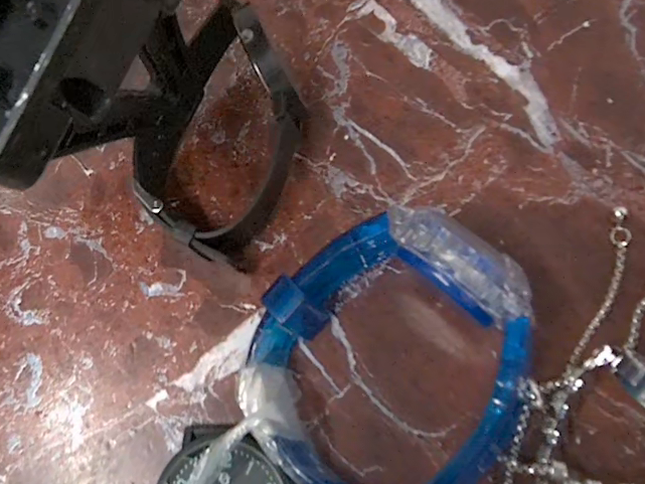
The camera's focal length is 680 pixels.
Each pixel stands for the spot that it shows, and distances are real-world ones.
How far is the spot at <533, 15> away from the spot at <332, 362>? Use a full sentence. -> The estimated distance from the spot at <332, 362> to the spot at <533, 15> is 13 cm.
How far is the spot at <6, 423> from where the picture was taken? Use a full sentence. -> The range from the camera to the spot at <6, 423> is 22 cm.
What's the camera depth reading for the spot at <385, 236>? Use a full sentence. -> From the lens, the spot at <385, 236> is about 20 cm away.
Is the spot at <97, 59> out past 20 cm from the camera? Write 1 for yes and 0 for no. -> 0
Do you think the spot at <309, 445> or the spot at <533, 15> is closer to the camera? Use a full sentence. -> When the spot at <309, 445> and the spot at <533, 15> are compared by distance to the camera, the closer is the spot at <309, 445>.
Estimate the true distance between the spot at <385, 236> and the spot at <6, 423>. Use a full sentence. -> The straight-line distance between the spot at <385, 236> and the spot at <6, 423> is 13 cm.
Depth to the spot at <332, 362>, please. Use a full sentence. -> Along the camera's viewing axis, the spot at <332, 362> is 21 cm out.
